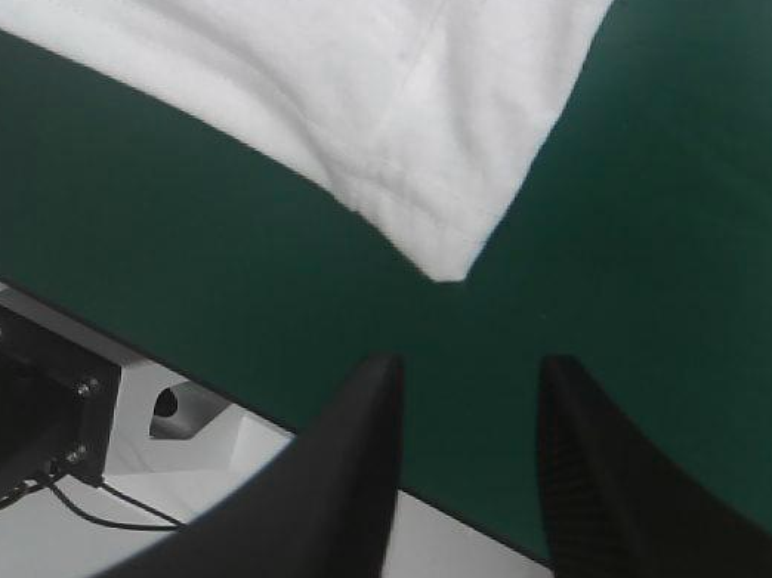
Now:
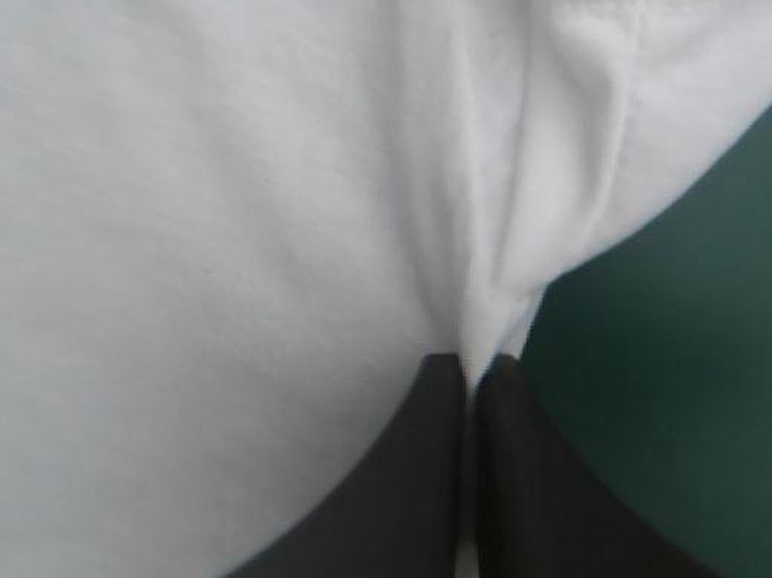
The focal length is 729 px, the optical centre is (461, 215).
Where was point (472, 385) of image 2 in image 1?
on the gripper
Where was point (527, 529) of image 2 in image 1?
on the gripper
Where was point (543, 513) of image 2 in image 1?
on the gripper
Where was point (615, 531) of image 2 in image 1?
on the gripper
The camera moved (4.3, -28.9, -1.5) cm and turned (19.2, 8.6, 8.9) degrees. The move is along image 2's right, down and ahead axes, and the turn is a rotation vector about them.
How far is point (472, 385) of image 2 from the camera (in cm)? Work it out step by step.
Match in image 1: it moves with the camera, so can't triangulate
Depth ≈ 10.6 cm
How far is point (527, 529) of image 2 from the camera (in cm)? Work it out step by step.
Match in image 1: it moves with the camera, so can't triangulate
Depth ≈ 7.2 cm
